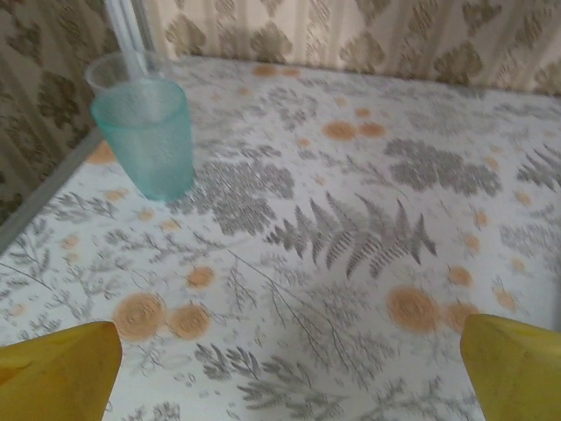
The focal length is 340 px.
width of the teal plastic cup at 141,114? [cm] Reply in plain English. The estimated width of the teal plastic cup at 141,114 is 7.0 centimeters.
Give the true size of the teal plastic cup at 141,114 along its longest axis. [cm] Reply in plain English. The overall length of the teal plastic cup at 141,114 works out to 11.4 centimeters.
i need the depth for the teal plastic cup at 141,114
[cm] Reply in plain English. The camera's distance to the teal plastic cup at 141,114 comes out to 32.9 centimeters.
